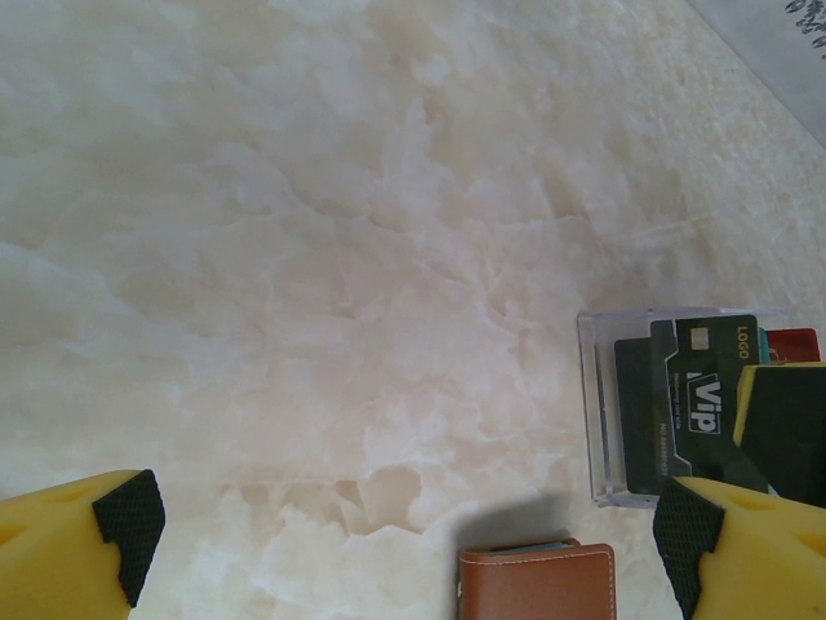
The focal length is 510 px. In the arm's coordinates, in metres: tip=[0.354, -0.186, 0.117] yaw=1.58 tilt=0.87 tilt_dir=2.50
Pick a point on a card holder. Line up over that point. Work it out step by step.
Card holder: pixel (536, 584)
Going straight down, the gripper lands at: (234, 460)
Gap right in the image ≈ 0.123 m
Gap up in the image ≈ -0.054 m
Image right, in the arm's axes = (cos(yaw), sin(yaw)) = (cos(1.58), sin(1.58)) = (-0.009, 1.000)
Image up, in the arm's axes = (-sin(yaw), cos(yaw)) = (-1.000, -0.009)
Move = gap right × image right + gap up × image up = 0.123 × (-0.009, 1.000) + (-0.054) × (-1.000, -0.009) = (0.053, 0.123) m
New position = tip + move = (0.354, -0.186) + (0.053, 0.123) = (0.407, -0.063) m
Length of the move = √(0.053² + 0.123²) = 0.134 m
Lined up before the move (within 0.02 m)? 0.134 ≥ 0.02, so no
